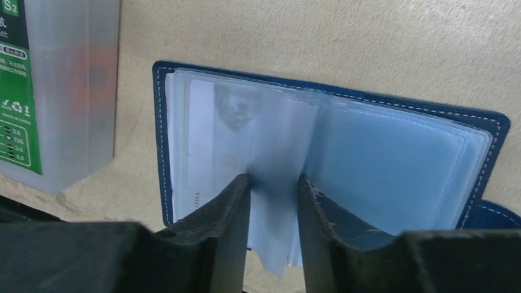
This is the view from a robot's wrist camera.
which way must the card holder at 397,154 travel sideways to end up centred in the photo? left
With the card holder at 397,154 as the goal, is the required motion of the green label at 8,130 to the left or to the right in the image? right
